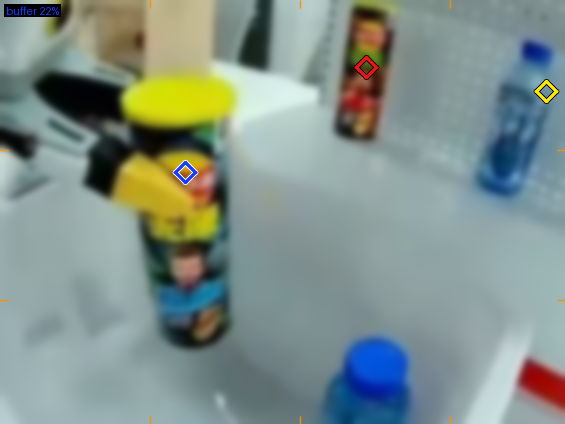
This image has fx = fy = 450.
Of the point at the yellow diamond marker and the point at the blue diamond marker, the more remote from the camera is the point at the yellow diamond marker.
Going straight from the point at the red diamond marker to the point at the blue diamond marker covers 43 cm.
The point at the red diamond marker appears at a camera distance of 61 cm.
